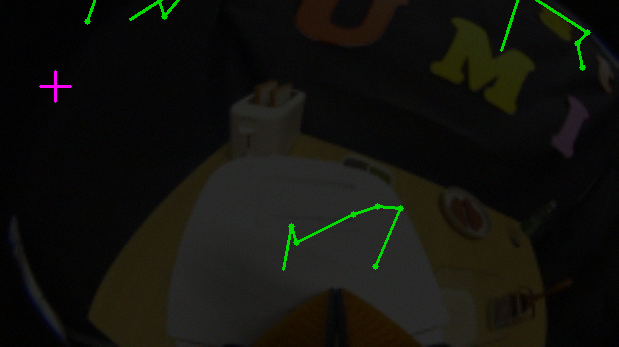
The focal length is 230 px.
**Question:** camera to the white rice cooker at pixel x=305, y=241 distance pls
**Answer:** Roughly 19.1 cm.

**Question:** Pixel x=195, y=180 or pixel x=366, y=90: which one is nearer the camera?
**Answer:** Pixel x=195, y=180.

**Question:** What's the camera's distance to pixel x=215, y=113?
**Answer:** Roughly 76.3 cm.

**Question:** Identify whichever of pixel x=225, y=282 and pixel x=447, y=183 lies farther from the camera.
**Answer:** Pixel x=447, y=183.

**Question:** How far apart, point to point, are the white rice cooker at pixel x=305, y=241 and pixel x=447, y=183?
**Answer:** Roughly 72.8 cm.

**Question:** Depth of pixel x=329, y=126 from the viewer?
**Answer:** Roughly 72.1 cm.

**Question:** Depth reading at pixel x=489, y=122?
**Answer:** Roughly 53.0 cm.

